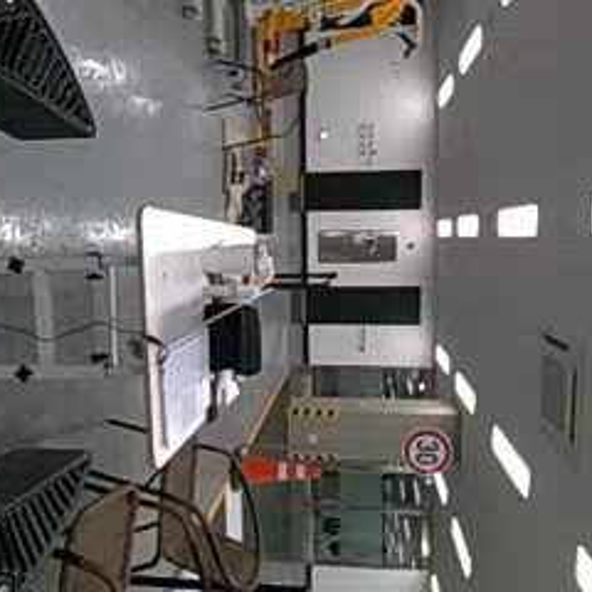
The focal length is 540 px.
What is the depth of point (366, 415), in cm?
807.6
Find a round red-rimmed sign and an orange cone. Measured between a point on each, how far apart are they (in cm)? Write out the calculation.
Round red-rimmed sign: pixel (427, 445), depth ≈ 489.4 cm
Orange cone: pixel (262, 469), depth ≈ 485.6 cm
Difference in the image plane ≈ 152.9 cm
Depth difference = 489.4 - 485.6 = 3.8 cm
Straight-line distance = √(difference in the image plane² + depth difference²) = √(152.9² + 3.8²) = 152.9 cm
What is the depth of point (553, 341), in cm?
426.5
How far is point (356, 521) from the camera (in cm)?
978.7
